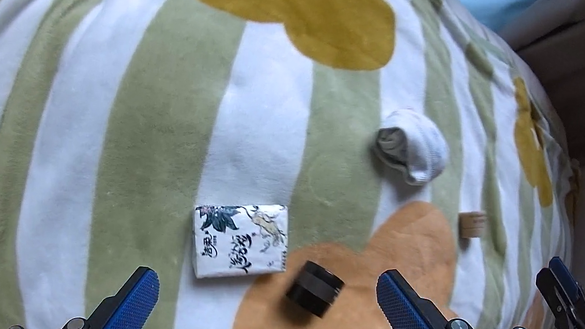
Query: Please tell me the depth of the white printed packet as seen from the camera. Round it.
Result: 7 in
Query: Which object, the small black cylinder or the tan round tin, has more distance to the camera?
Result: The tan round tin
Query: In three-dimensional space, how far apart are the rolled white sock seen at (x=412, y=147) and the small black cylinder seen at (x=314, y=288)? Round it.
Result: 5 in
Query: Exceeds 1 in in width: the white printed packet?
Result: Yes
